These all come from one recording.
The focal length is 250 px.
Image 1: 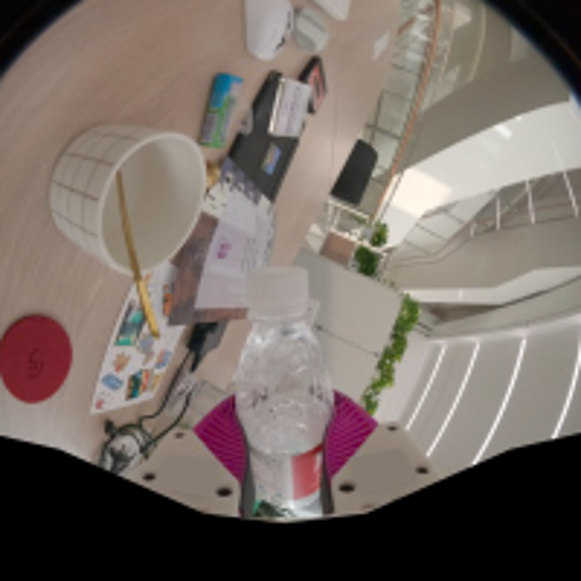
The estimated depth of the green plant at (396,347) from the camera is 8.9 feet.
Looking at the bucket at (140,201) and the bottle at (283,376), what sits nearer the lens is the bottle.
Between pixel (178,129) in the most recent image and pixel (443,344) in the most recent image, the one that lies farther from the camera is pixel (443,344) in the most recent image.
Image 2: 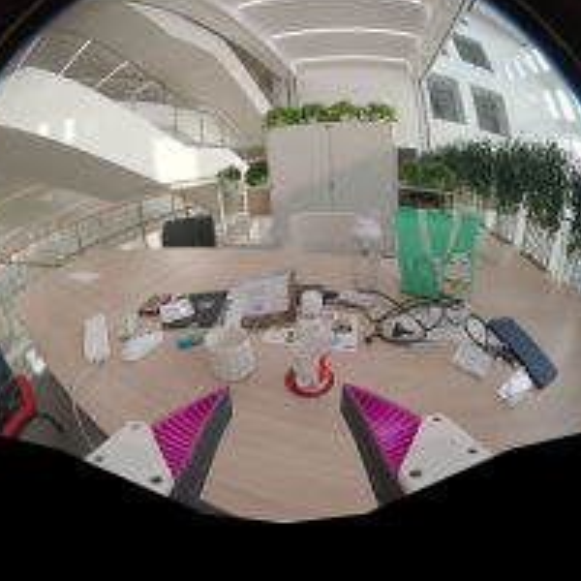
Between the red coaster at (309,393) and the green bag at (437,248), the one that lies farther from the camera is the green bag.
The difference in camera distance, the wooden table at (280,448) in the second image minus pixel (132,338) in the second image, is -0.7 feet.
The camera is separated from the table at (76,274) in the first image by 0.5 feet.
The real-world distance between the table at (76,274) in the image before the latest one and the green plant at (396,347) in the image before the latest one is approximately 9.8 feet.
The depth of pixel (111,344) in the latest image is 1.8 feet.
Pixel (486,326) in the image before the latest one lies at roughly 15.5 feet from the camera.
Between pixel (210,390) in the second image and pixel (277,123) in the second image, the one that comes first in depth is pixel (210,390) in the second image.
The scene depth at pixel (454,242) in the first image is 15.4 feet.
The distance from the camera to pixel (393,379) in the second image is 1.4 feet.
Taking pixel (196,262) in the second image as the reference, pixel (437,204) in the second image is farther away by 5.5 feet.
